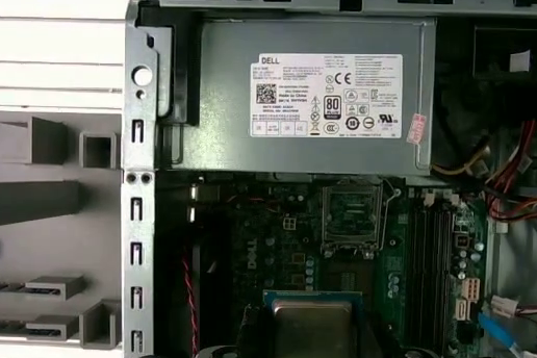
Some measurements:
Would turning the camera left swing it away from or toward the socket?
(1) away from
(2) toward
(1)
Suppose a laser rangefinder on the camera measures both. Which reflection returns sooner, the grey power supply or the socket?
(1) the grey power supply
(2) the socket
(1)
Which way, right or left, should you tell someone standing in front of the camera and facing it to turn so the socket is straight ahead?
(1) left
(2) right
(1)
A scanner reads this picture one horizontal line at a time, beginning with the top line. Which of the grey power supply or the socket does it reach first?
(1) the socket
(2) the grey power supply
(2)
